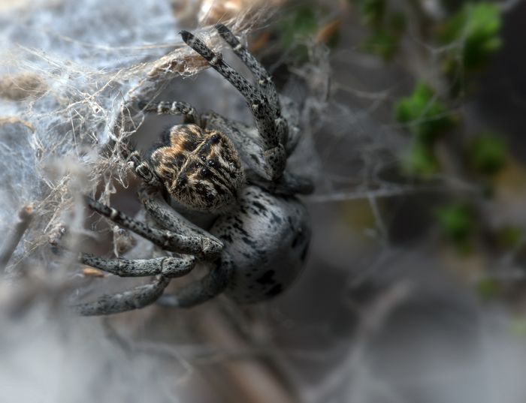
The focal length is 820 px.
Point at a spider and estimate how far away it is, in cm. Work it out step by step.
Location: (220, 193)
Edges: (173, 305), (265, 71)
Size in pixels = √((265 - 173)² + (305 - 71)²) = 251 px
Real size ≈ 2.5 cm
Distance = focal length · real size / size in pixels = 820 · 2.5 / 251 = 8.2 cm
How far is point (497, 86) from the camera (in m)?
0.10
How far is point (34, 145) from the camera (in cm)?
8.1
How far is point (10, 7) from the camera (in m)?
0.10
